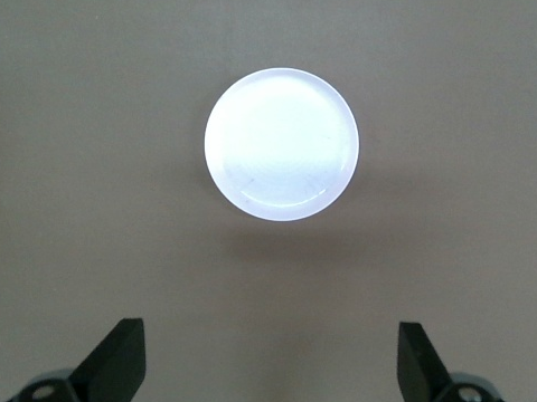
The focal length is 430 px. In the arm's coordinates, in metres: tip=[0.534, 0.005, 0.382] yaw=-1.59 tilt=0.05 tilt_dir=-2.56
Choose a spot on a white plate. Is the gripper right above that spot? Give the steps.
White plate: pixel (282, 133)
Going straight down, the gripper lands at: (283, 174)
Offset right in the picture ≈ -0.001 m
Offset up in the picture ≈ 0.052 m
Picture right, in the arm's axes = (cos(yaw), sin(yaw)) = (cos(-1.59), sin(-1.59)) = (-0.019, -1.000)
Picture up, in the arm's axes = (-sin(yaw), cos(yaw)) = (1.000, -0.019)
Move = offset right × picture right + offset up × picture up = -0.001 × (-0.019, -1.000) + 0.052 × (1.000, -0.019) = (0.052, 0.000) m
Goal = tip + move = (0.534, 0.005) + (0.052, 0.000) = (0.586, 0.005) m
Distance to move = √(0.052² + 0.000²) = 0.052 m
Lined up (within 0.02 m)? 0.052 ≥ 0.02, so no
